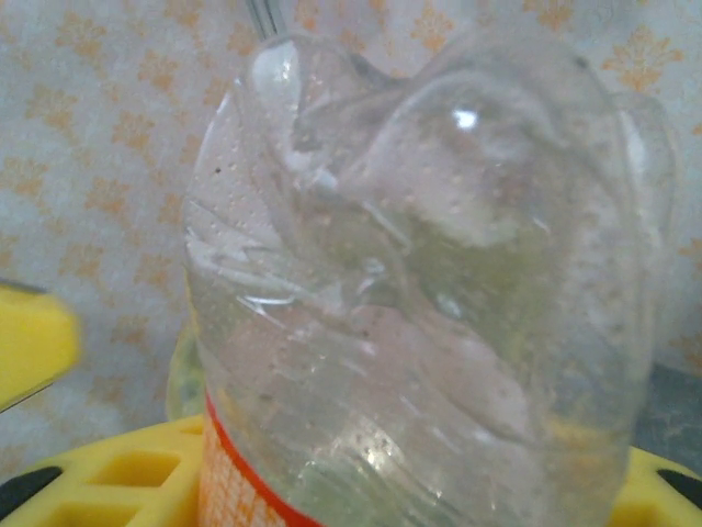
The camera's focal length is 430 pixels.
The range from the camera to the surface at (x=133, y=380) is 0.654m.
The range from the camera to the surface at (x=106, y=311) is 0.609m.
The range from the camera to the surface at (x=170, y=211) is 0.636m.
